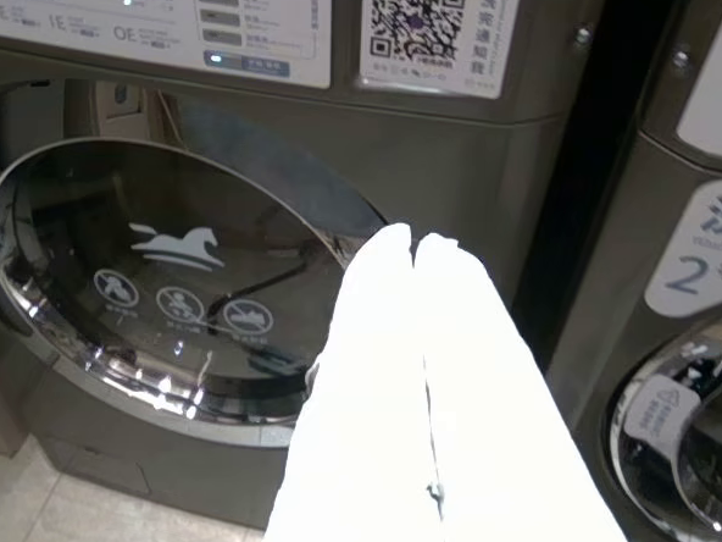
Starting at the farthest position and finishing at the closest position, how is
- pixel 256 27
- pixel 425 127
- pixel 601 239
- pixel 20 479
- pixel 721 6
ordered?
pixel 20 479 > pixel 601 239 > pixel 425 127 > pixel 256 27 > pixel 721 6

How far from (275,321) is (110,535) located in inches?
24.75

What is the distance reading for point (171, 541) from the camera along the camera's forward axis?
49.00 inches

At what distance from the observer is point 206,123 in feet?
2.120

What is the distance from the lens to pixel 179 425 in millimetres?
1007

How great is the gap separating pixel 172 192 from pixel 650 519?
0.640m

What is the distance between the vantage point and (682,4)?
1.714 feet

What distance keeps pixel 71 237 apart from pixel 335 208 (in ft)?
1.002

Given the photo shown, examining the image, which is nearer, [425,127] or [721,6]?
[721,6]

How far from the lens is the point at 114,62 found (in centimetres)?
60.3

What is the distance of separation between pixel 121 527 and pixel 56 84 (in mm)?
840

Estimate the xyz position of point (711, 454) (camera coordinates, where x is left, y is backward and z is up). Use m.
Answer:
(-0.361, -0.828, -0.190)

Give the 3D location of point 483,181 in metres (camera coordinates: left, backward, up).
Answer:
(-0.095, -0.636, 0.069)

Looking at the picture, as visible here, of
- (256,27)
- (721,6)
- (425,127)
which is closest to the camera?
(721,6)

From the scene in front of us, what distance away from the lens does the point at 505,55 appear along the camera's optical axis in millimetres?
545

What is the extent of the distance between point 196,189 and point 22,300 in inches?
12.16

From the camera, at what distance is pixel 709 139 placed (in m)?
0.546

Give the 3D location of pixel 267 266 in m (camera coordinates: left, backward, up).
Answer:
(0.091, -0.777, 0.004)

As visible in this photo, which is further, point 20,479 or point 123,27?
point 20,479

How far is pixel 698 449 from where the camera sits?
821mm

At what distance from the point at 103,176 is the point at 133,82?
5.91 inches

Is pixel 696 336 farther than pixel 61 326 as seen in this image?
No

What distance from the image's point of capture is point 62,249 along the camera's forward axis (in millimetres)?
836
